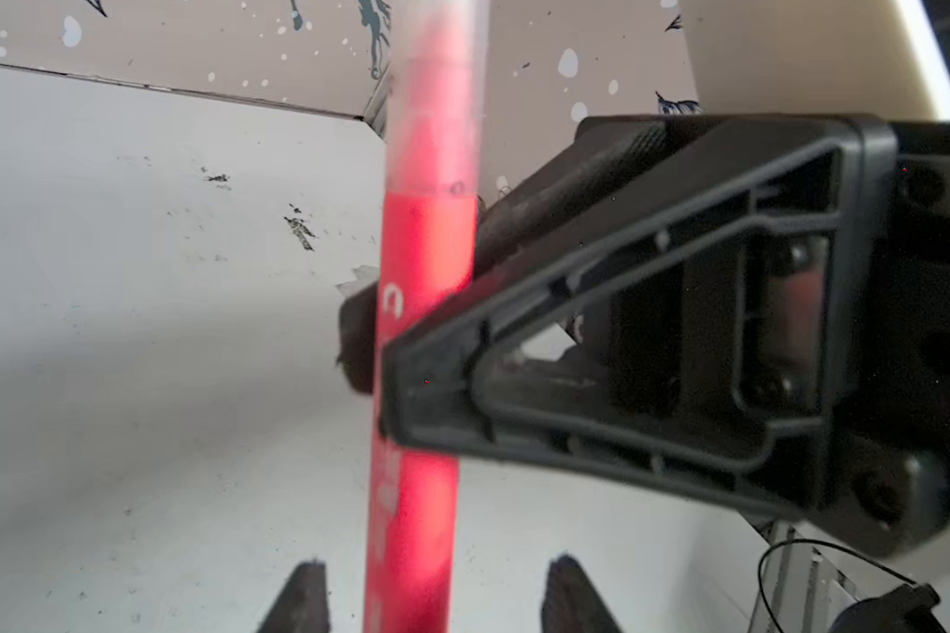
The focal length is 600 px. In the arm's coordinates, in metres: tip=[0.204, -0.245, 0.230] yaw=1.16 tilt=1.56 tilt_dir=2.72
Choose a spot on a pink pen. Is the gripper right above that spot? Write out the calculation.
Pink pen: pixel (428, 236)
Going straight down, the gripper lands at: (397, 624)
Gap right in the image ≈ -0.022 m (as if seen from straight overhead; perspective puts the point's pixel right of the landing spot)
Gap up in the image ≈ 0.023 m
Image right, in the arm's axes = (cos(yaw), sin(yaw)) = (cos(1.16), sin(1.16)) = (0.399, 0.917)
Image up, in the arm's axes = (-sin(yaw), cos(yaw)) = (-0.917, 0.399)
Move = gap right × image right + gap up × image up = -0.022 × (0.399, 0.917) + 0.023 × (-0.917, 0.399) = (-0.030, -0.011) m
Target = tip + move = (0.204, -0.245) + (-0.030, -0.011) = (0.174, -0.256) m
Length of the move = √((-0.030)² + (-0.011)²) = 0.032 m
Lined up (within 0.02 m)? 0.032 ≥ 0.02, so no
